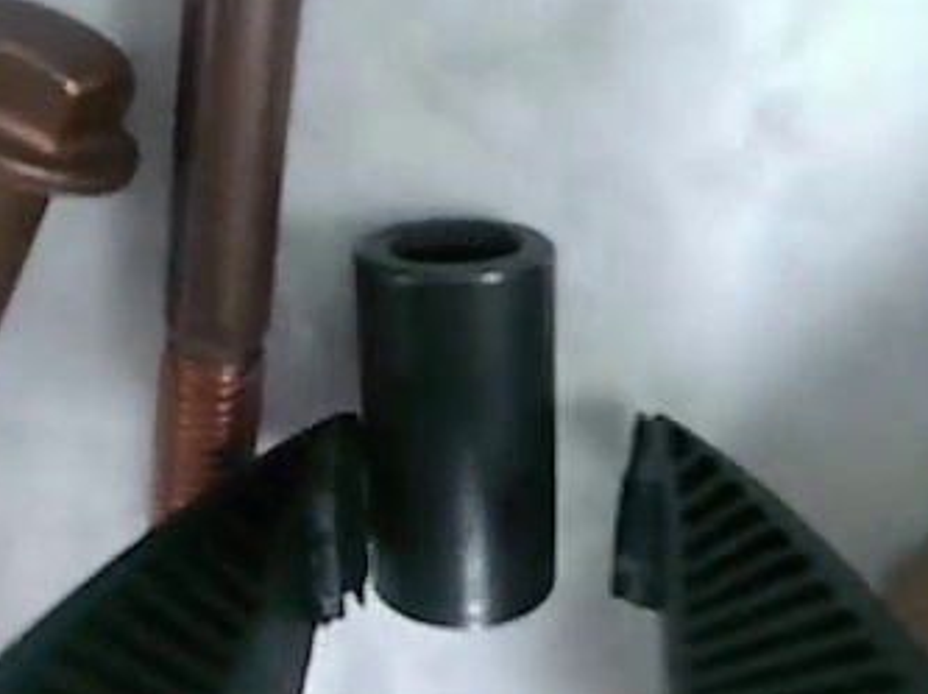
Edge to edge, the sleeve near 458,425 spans 0.02 m.
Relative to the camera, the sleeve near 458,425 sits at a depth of 0.11 m.
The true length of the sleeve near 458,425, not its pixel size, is 0.04 m.
